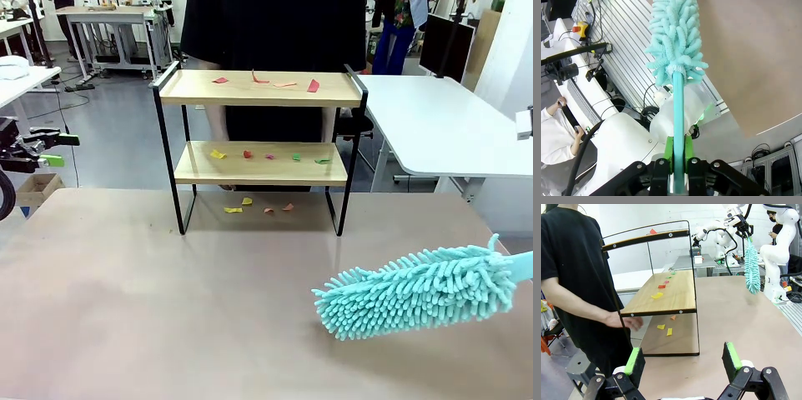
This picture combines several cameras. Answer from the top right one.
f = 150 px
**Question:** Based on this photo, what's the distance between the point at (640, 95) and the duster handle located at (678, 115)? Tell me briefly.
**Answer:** roughly 0.636m

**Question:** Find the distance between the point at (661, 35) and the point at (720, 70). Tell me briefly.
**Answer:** approx 0.275m

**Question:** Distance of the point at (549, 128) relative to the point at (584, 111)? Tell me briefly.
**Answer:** Looks like 0.694m.

